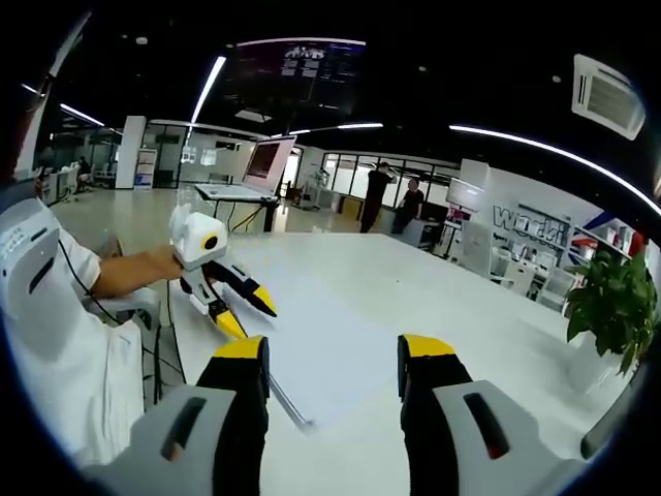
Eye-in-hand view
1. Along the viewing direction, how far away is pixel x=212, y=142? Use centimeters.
451.2 centimeters from the camera.
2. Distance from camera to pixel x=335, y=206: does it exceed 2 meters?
yes
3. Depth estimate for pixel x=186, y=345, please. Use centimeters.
Pixel x=186, y=345 sits about 23.2 centimeters away.
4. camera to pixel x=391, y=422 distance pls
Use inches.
Roughly 7.5 inches.
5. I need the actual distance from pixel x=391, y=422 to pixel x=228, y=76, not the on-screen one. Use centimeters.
Best guess: 118.8 centimeters.
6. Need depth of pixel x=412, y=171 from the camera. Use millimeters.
5203 millimeters.
